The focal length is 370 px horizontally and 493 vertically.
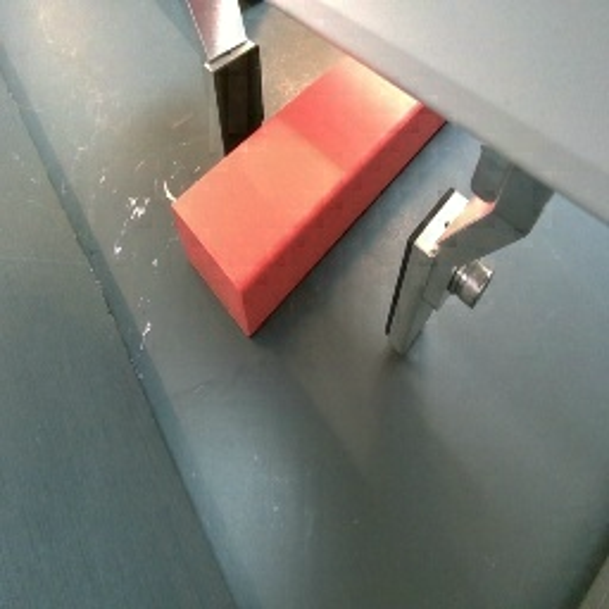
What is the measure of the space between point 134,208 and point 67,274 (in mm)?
43

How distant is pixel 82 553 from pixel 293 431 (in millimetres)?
64

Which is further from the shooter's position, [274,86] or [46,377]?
[274,86]

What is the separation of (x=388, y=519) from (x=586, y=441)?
6.9 centimetres

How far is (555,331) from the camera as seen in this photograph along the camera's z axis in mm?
136

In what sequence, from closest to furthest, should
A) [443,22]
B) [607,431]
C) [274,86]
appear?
1. [443,22]
2. [607,431]
3. [274,86]

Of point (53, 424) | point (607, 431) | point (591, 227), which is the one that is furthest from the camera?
point (591, 227)

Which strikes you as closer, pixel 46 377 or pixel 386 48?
pixel 386 48

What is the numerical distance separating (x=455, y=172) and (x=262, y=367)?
0.11 meters

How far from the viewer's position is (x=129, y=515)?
95 millimetres

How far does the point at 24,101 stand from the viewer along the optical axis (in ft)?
0.64

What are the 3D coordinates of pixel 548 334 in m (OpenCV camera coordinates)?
(0.093, 0.008, 0.136)

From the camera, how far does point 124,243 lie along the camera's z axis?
0.515ft

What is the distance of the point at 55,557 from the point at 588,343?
0.17 metres

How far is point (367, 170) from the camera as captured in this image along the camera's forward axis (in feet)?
0.46

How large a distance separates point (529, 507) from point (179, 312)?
5.07 inches

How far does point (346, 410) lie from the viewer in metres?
0.13

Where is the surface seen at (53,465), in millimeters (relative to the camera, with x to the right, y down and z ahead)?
(-60, 30, 91)

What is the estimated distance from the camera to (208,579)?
98 millimetres

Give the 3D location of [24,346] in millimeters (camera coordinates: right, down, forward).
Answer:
(-78, 9, 105)

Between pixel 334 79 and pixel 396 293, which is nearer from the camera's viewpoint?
pixel 396 293

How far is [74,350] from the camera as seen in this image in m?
0.11

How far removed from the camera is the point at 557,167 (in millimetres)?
60
